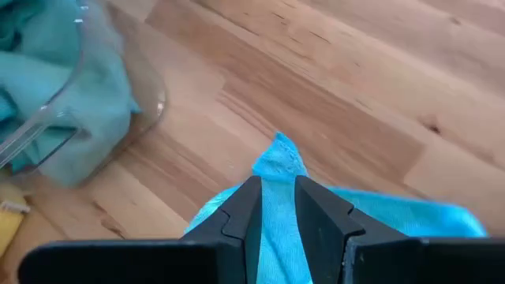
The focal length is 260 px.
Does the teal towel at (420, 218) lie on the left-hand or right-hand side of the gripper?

Right.

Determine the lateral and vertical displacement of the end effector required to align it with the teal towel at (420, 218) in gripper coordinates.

Right: 4.2 inches and down: 2.3 inches.

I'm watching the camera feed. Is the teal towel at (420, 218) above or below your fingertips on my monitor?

Below.

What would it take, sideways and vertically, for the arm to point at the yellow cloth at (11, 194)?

Left: 10.2 inches and down: 3.3 inches.

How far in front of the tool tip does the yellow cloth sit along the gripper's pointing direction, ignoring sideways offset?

~5.0 inches.

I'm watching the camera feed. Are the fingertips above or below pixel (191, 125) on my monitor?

Below.

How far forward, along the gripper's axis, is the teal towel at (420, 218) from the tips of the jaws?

~2.1 inches.

